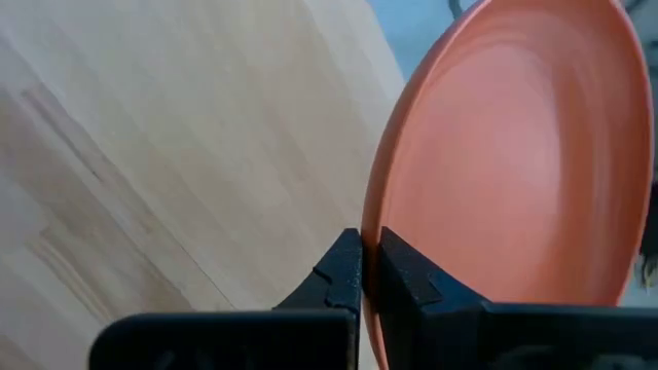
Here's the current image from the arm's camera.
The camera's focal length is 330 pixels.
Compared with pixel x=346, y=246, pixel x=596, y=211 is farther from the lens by 9.4 centimeters.
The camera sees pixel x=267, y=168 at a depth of 21.2 centimeters.
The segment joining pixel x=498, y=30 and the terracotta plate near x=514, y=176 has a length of 6.7 centimeters.
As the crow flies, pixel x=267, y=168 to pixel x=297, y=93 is 5.3 centimeters.
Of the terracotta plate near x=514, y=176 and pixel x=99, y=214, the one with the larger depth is pixel x=99, y=214.
